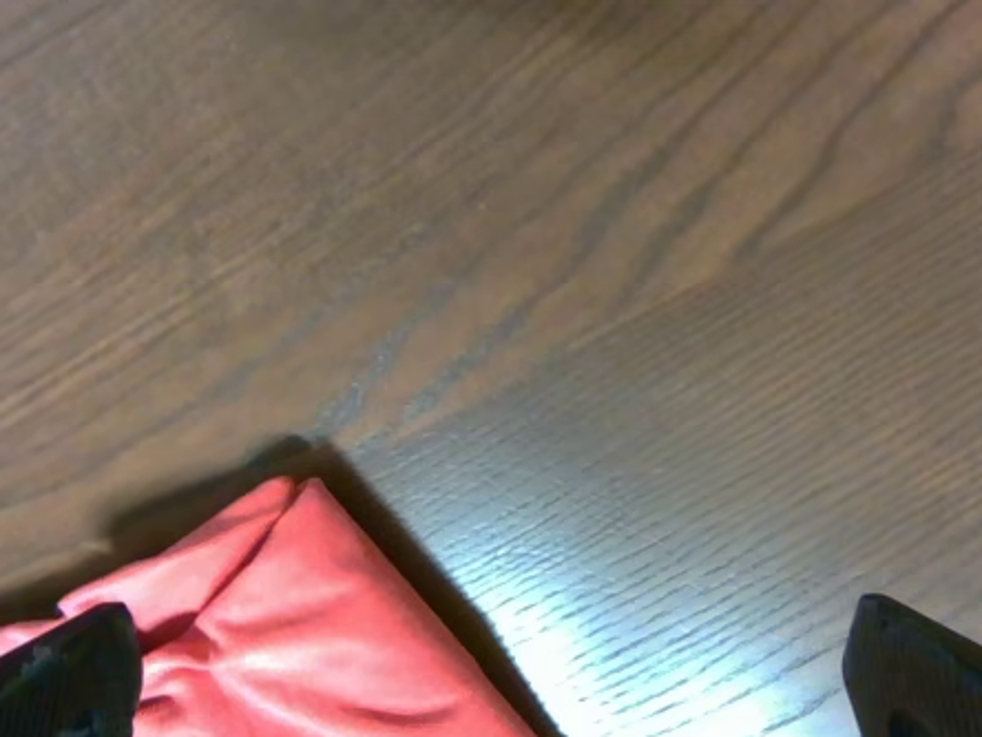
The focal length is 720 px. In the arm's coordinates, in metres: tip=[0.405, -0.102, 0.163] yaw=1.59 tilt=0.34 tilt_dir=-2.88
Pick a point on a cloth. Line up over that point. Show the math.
Cloth: at (319, 693)
Going straight down, the gripper lands at: (528, 442)
Offset right in the image ≈ -0.079 m
Offset up in the image ≈ -0.098 m
Image right, in the arm's axes = (cos(yaw), sin(yaw)) = (cos(1.59), sin(1.59)) = (-0.019, 1.000)
Image up, in the arm's axes = (-sin(yaw), cos(yaw)) = (-1.000, -0.019)
Move = offset right · image right + offset up · image up = -0.079 · (-0.019, 1.000) + (-0.098) · (-1.000, -0.019) = (0.100, -0.077) m
Goal = tip + move = (0.405, -0.102) + (0.100, -0.077) = (0.505, -0.179) m
Length of the move = √(0.100² + (-0.077)²) = 0.126 m
Lined up to begin with (within 0.02 m)? 0.126 ≥ 0.02, so no
